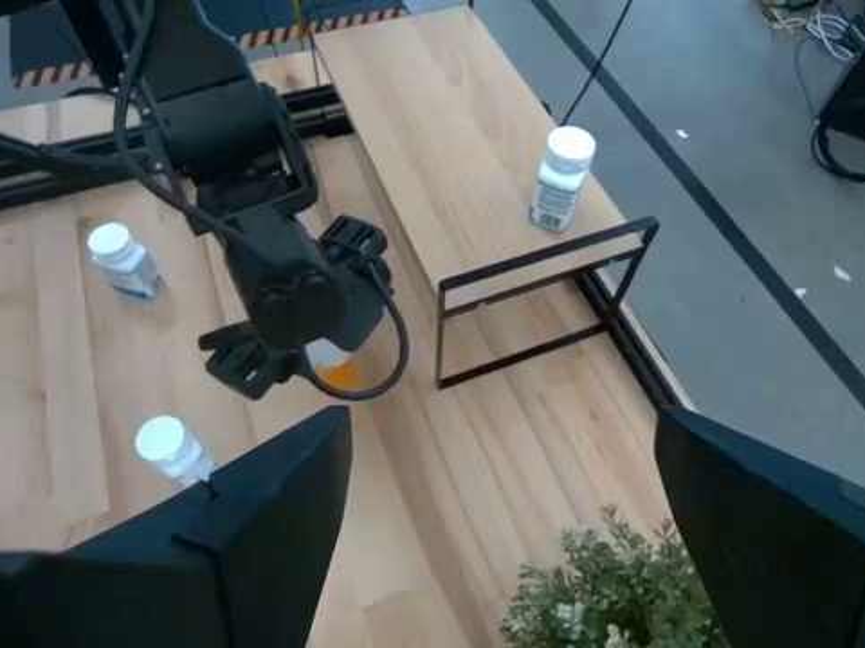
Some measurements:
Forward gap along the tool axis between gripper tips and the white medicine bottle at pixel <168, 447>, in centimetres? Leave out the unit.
31.5
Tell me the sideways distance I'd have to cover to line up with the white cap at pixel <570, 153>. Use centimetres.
right: 8.1
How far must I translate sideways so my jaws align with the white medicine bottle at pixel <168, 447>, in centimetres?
left: 24.5
